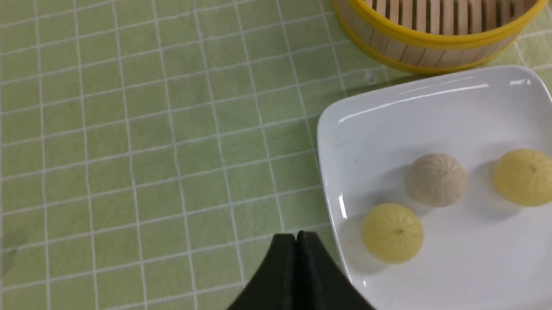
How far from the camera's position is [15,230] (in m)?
0.422

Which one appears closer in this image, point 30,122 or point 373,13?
point 373,13

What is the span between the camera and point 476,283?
0.368m

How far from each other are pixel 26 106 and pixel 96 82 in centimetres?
8.7

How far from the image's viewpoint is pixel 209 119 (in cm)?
44.0

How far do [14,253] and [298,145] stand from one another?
323mm

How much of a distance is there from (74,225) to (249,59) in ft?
0.871

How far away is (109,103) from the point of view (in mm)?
454

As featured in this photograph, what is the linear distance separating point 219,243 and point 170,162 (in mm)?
106

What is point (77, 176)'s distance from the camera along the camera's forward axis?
43.3cm

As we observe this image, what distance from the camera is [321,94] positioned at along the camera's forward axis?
1.432ft

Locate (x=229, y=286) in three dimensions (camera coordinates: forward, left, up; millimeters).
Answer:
(389, 49, -126)

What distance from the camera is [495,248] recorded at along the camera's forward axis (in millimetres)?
374

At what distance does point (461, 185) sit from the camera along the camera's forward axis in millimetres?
359

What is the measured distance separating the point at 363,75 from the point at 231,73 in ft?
0.493

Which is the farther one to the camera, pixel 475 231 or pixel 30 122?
pixel 30 122

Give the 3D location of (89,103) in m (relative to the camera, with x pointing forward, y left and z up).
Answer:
(0.457, 0.221, 0.066)

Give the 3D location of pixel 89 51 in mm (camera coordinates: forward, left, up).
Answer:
(474, 229, 132)

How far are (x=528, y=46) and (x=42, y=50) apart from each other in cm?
56.6

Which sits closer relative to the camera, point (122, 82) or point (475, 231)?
point (475, 231)

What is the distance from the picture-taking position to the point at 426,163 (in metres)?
0.369
